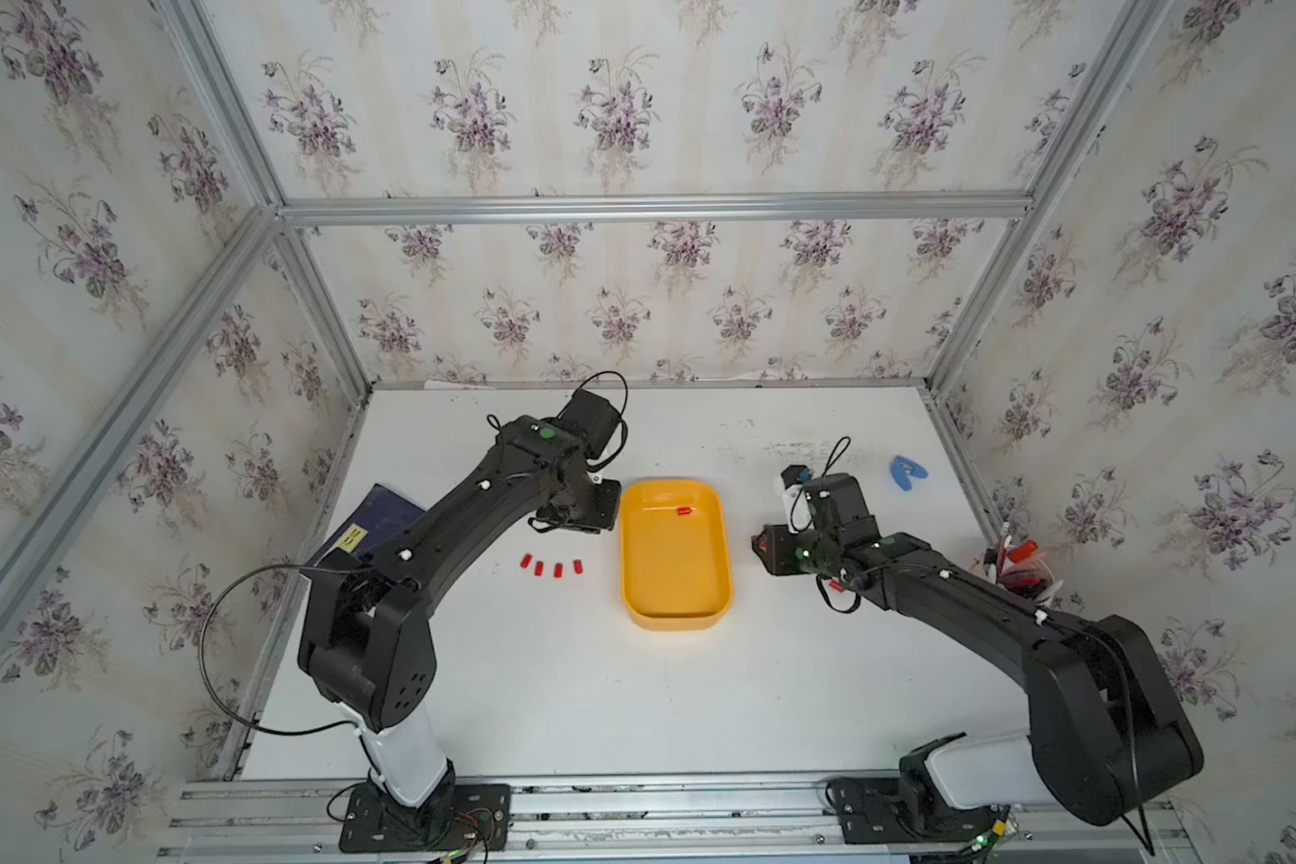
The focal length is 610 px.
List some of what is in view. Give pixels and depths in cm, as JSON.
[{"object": "aluminium rail frame front", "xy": [758, 855], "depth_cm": 72.7}, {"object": "pink pen holder cup", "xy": [1024, 569], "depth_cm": 86.1}, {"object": "blue plastic clip", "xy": [900, 466], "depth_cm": 108.4}]
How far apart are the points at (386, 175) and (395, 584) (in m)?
0.730
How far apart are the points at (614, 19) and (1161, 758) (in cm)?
95.2
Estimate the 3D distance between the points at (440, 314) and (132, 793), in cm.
80.6
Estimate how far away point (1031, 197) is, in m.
0.954
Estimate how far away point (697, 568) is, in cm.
96.6
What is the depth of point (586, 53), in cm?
82.9
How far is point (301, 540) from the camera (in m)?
1.047
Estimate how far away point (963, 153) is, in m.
0.931
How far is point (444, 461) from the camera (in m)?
1.114
